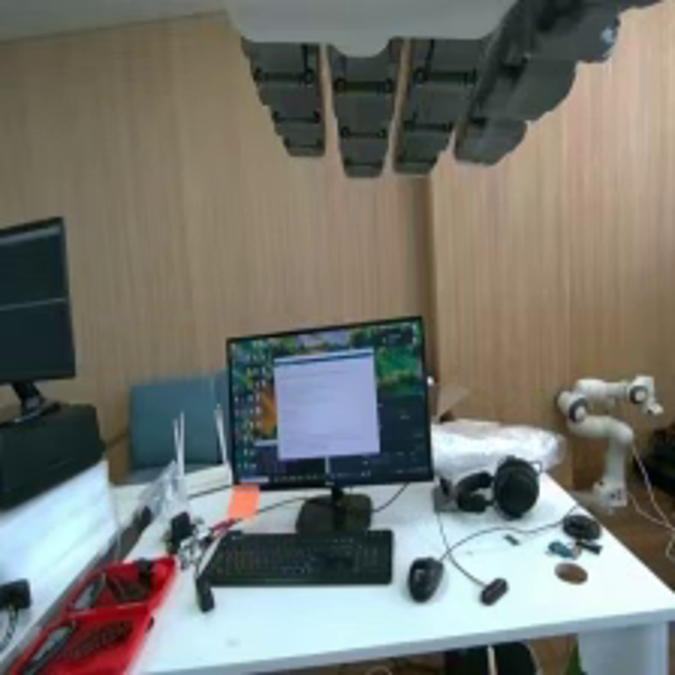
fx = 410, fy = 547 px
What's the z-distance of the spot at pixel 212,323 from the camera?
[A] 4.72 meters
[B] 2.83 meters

[B] 2.83 meters

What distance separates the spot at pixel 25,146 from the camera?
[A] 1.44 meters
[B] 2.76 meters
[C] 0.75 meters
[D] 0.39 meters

[B] 2.76 meters

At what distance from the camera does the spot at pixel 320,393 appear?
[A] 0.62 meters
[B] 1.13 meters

[B] 1.13 meters

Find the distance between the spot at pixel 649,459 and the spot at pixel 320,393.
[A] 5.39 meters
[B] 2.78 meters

[B] 2.78 meters

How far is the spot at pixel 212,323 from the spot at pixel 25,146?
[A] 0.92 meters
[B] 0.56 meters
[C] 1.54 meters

[C] 1.54 meters

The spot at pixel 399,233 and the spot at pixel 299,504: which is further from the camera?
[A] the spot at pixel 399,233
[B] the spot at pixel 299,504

[A] the spot at pixel 399,233

